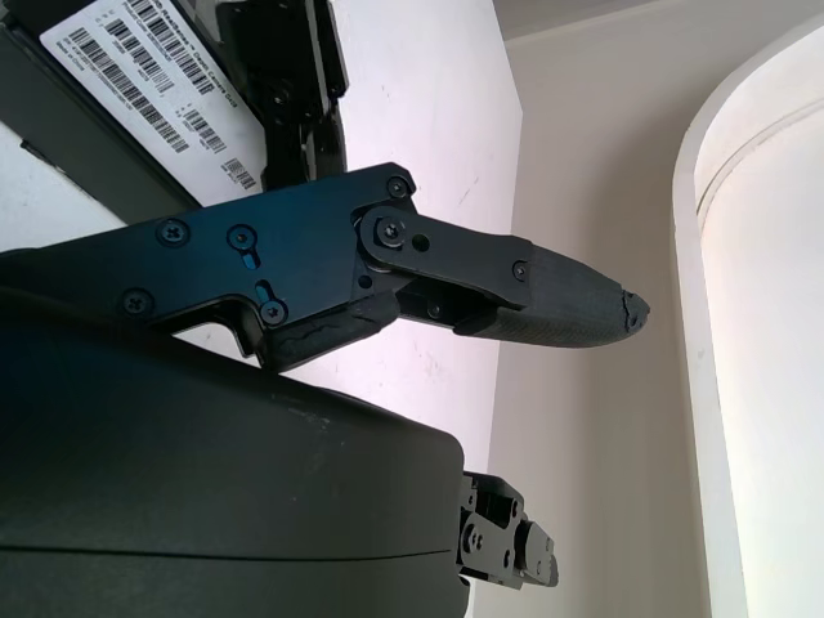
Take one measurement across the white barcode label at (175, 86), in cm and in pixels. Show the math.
Actual size ≈ 3.7 cm
Opposite edges: (128, 132), (210, 54)
Apparent size = √((210 − 128)² + (132 − 54)²) = 113 px
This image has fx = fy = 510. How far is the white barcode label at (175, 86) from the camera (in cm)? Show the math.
Distance from the camera = focal length × actual size / apparent size = 510 × 3.7 / 113 = 16.7 cm
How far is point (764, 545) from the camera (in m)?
0.538
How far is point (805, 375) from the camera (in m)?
0.595
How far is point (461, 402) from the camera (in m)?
0.569
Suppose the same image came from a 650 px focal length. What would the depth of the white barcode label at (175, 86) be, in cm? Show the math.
Distance from the camera = focal length × actual size / apparent size = 650 × 3.7 / 113 = 21.3 cm
